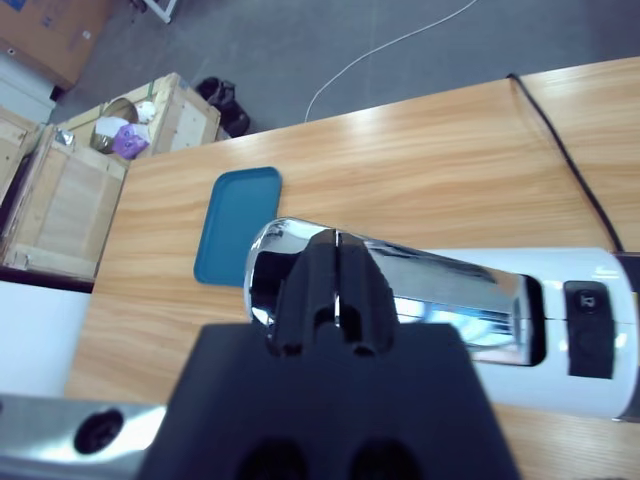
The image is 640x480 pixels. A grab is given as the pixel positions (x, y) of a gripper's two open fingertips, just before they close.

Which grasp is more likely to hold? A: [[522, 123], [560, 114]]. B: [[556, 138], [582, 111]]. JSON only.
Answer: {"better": "A", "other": "finger_hits_object"}

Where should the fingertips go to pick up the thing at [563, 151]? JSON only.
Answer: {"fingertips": [[534, 129], [556, 120]]}

